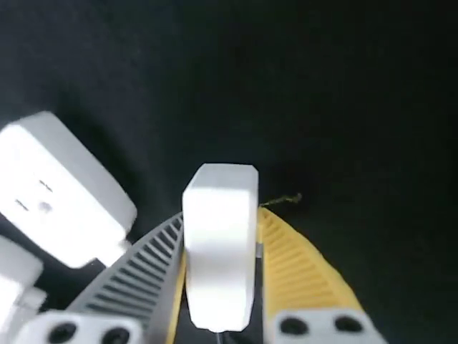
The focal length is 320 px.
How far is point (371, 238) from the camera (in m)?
0.120
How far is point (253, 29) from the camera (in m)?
0.099
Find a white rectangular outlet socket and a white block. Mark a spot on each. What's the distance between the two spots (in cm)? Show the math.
White rectangular outlet socket: at (61, 197), depth ≈ 10.4 cm
White block: at (220, 197), depth ≈ 9.5 cm
Offset across the image ≈ 5.0 cm
Depth offset = 10.4 - 9.5 = 0.9 cm
Straight-line distance = sqrt(offset across the image^2 + depth offset^2) = sqrt(5.0^2 + 0.9^2) = 5.1 cm
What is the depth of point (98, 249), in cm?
11.1
